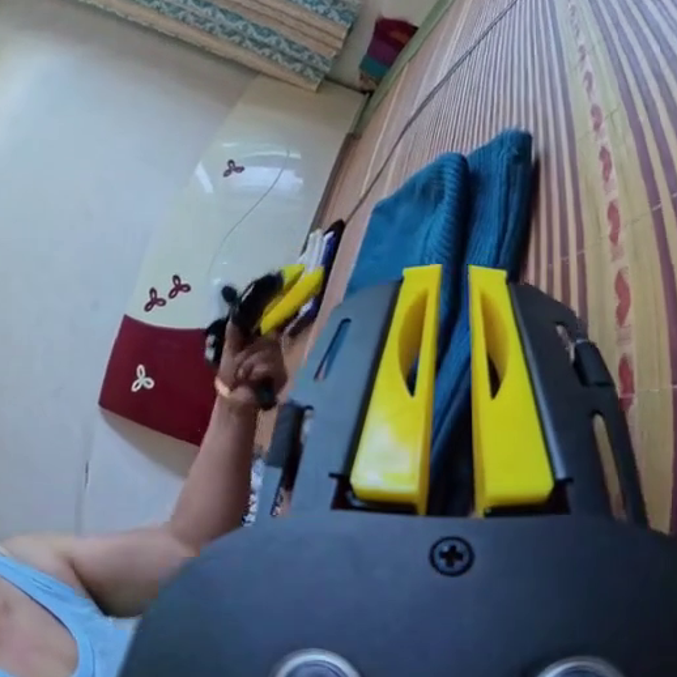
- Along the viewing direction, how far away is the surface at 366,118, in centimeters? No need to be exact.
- approx. 161 centimeters
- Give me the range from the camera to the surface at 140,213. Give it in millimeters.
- approx. 1554 millimeters
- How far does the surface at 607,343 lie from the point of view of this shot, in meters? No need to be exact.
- approx. 0.13 meters
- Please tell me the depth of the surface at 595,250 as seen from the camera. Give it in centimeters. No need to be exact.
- approx. 15 centimeters
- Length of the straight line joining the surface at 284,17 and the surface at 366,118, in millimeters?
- approx. 695 millimeters
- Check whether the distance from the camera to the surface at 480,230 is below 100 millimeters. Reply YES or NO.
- NO
